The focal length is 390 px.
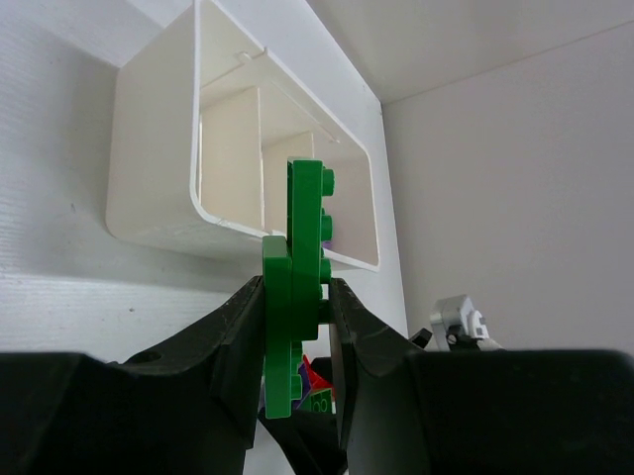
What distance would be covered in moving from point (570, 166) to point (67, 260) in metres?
0.83

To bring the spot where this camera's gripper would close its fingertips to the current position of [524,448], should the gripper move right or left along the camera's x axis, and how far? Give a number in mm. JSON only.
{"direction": "right", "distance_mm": 22}

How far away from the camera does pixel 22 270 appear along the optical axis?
0.20 m

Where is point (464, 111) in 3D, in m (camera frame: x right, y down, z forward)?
(0.322, -0.293, 0.855)

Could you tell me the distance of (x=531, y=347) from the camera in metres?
0.72

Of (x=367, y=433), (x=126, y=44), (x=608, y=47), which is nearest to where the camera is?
(x=367, y=433)

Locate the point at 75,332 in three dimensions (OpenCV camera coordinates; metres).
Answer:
(-0.139, 0.051, 0.219)

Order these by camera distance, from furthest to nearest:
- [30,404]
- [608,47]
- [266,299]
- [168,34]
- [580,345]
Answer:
1. [608,47]
2. [580,345]
3. [168,34]
4. [266,299]
5. [30,404]

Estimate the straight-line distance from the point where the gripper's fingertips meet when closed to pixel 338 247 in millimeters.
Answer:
284

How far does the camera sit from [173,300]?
0.930 ft

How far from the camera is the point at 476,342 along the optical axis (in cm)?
25.8

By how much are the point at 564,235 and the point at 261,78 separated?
0.67m

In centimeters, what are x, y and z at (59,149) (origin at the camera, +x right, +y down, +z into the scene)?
(-15.4, -5.5, 22.8)

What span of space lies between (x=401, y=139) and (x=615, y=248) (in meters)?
0.48

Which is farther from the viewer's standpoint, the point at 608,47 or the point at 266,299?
the point at 608,47

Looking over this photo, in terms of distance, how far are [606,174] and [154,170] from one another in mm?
797

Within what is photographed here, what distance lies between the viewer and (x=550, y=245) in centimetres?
73.4

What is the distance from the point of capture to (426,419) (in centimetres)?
3.3

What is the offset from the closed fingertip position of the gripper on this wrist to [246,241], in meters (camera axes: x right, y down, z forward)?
(-0.042, -0.017, 0.105)

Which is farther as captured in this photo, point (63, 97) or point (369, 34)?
point (369, 34)

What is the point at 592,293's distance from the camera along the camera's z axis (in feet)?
2.26

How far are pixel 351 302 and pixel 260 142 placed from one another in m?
0.21

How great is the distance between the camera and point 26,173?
0.21 metres

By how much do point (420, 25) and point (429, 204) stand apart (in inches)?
14.01

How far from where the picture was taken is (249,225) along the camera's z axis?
281 millimetres

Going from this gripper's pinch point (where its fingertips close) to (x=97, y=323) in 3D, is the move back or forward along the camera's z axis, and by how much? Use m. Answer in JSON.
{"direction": "forward", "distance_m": 0.081}
